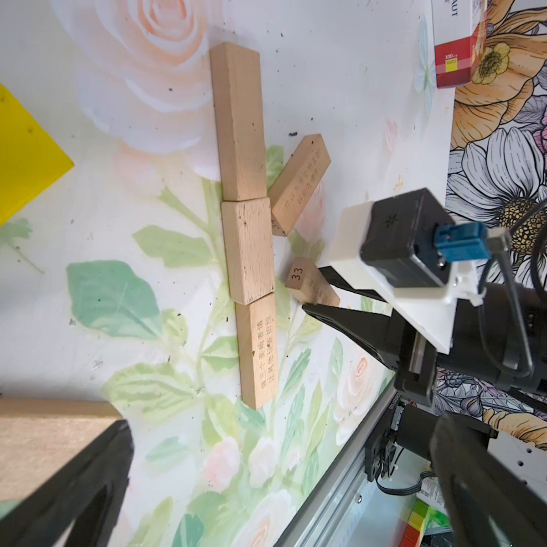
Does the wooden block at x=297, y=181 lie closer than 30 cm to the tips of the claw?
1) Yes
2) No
1)
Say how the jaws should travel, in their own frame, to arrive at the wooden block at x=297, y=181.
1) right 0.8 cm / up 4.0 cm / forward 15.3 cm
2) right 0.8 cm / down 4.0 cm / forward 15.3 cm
1)
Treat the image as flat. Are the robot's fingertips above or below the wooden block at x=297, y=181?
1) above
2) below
2)
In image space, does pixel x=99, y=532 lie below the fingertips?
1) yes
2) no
1)
